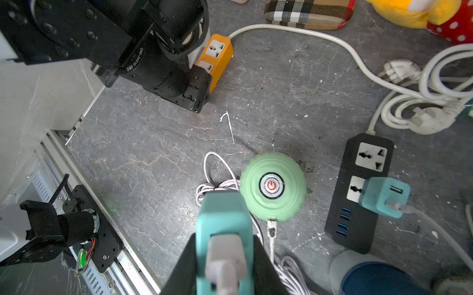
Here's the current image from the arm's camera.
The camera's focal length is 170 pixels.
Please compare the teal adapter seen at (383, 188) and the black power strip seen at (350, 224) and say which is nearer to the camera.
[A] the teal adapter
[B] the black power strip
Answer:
[A] the teal adapter
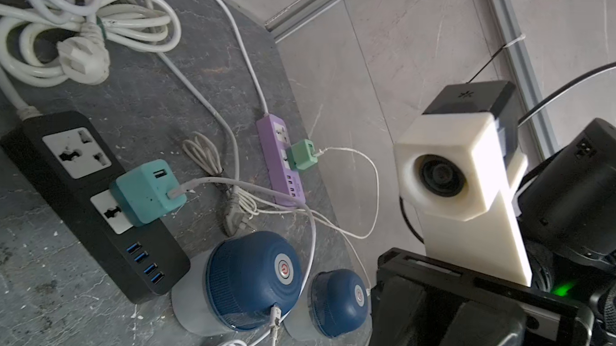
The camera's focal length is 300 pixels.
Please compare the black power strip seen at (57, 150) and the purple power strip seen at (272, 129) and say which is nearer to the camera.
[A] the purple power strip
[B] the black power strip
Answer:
[B] the black power strip
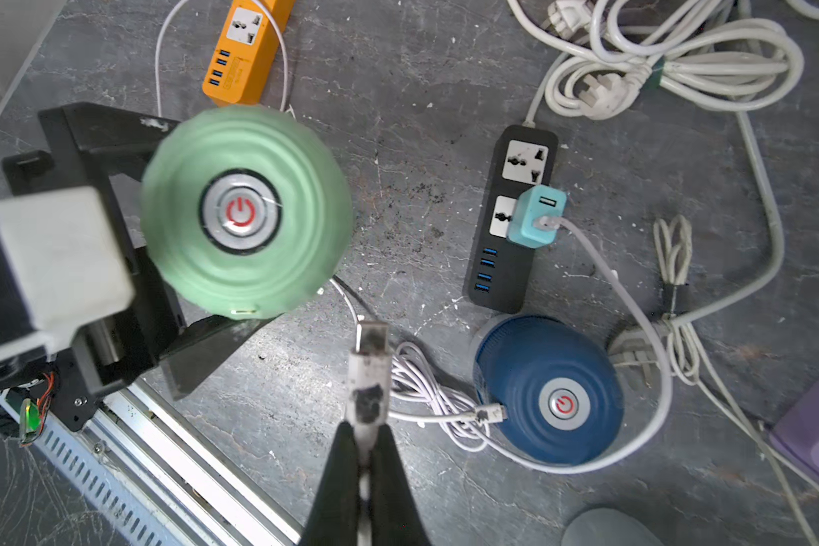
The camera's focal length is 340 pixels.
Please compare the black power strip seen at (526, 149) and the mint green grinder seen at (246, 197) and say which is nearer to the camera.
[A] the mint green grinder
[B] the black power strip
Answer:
[A] the mint green grinder
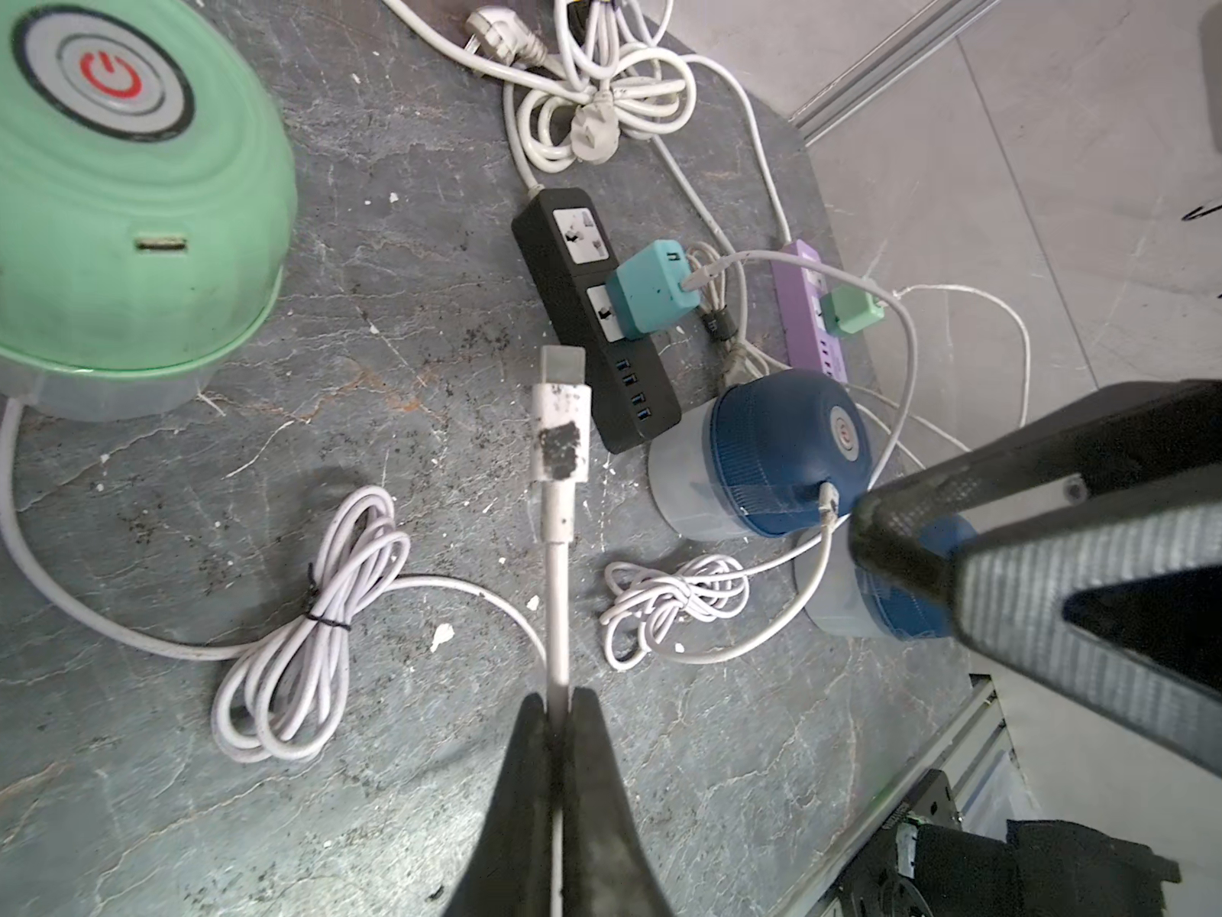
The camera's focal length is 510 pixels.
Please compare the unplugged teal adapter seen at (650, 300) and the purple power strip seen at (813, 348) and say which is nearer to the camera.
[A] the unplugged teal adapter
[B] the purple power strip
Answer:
[A] the unplugged teal adapter
